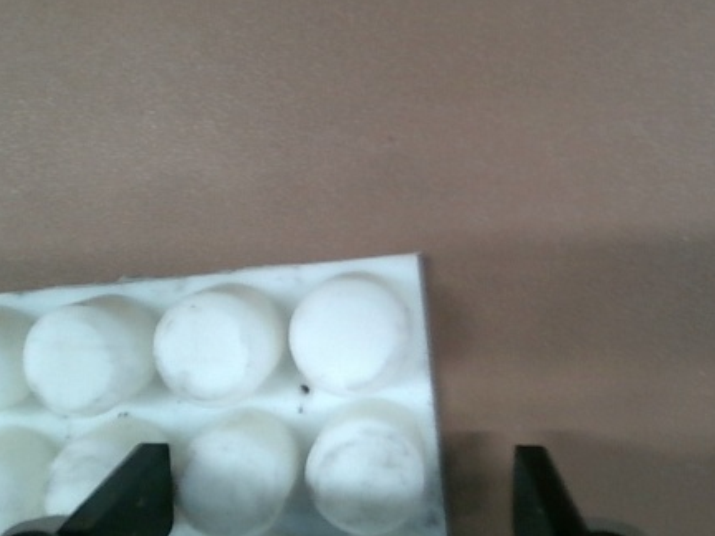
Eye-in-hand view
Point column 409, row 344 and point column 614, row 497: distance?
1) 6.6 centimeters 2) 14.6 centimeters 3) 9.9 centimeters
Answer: 1
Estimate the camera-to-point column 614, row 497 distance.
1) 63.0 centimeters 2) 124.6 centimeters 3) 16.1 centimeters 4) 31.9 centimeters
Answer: 3
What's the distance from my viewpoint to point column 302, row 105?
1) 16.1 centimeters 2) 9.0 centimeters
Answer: 1
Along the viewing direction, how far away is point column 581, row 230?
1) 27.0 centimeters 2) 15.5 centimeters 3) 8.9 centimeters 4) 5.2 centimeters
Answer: 2
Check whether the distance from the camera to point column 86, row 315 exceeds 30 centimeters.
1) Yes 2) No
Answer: 2
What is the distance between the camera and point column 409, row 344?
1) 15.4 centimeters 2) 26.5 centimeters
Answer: 1
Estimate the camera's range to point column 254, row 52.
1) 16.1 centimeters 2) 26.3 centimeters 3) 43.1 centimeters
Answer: 1
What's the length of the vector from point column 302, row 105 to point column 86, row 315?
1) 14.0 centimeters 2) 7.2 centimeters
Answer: 2
